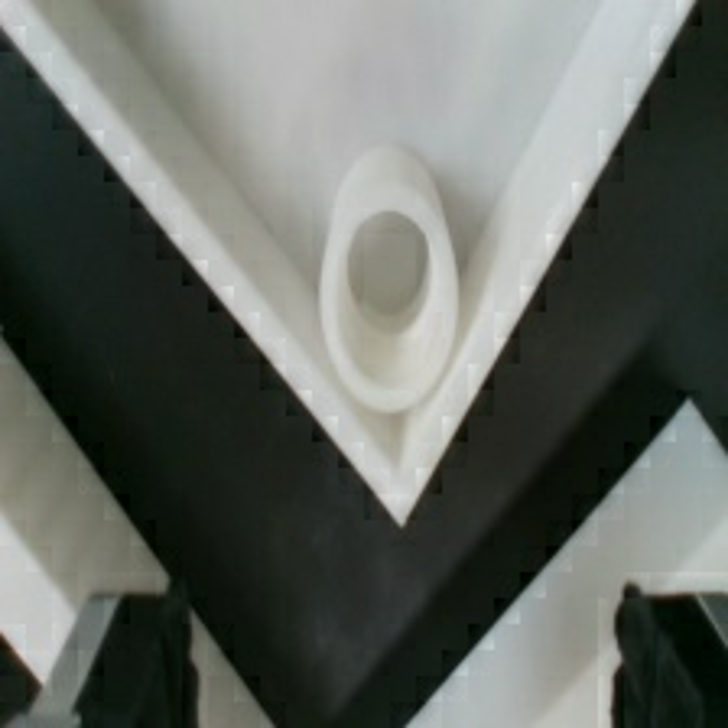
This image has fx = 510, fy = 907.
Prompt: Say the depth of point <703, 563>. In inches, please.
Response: 5.4

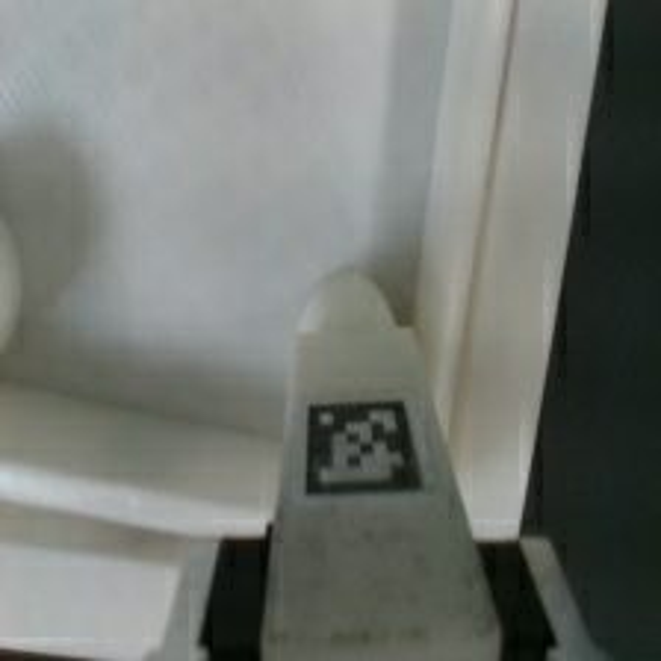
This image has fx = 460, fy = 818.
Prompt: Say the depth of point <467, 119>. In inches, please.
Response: 4.3

